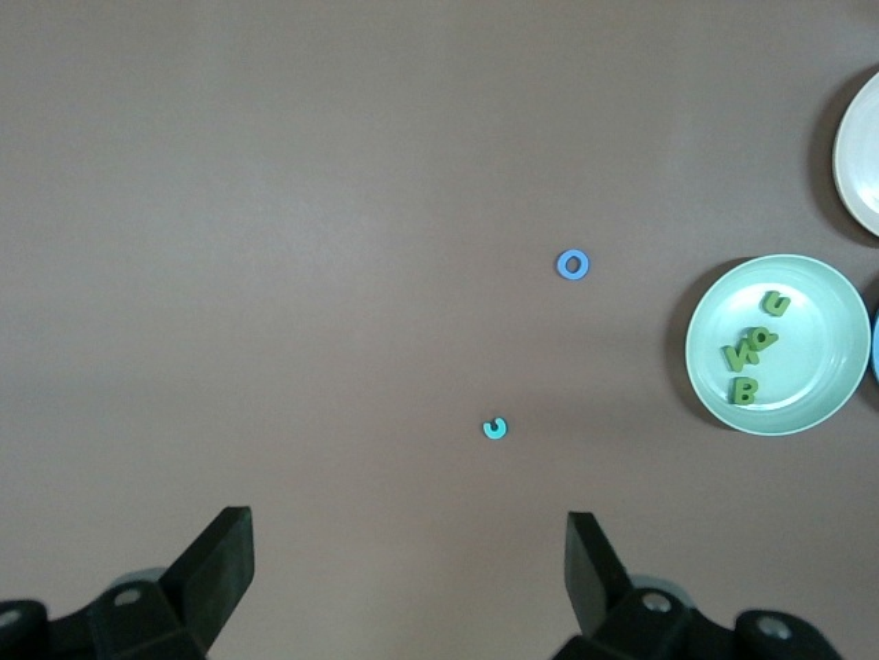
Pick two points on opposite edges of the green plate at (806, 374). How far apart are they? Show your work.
Actual span ≈ 19.8 cm
Edges: (778, 255), (778, 435)
Apparent span = 435 − 255 = 180 px
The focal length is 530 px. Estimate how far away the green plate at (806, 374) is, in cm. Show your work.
Depth = focal length × actual span ÷ apparent span = 530 × 19.8 ÷ 180 = 58.3 cm
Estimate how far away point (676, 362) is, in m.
0.601
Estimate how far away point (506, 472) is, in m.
0.620
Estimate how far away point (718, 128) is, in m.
0.571
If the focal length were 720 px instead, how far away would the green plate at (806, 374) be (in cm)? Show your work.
Depth = focal length × actual span ÷ apparent span = 720 × 19.8 ÷ 180 = 79.2 cm
